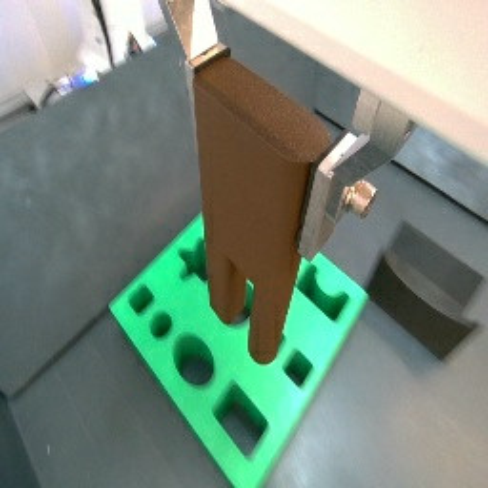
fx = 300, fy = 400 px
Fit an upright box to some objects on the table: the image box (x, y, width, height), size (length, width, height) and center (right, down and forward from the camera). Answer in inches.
- dark gray curved block: [368, 223, 114, 135], [4.4, 4.1, 2.5], [9.7, 1.6, 16.0] in

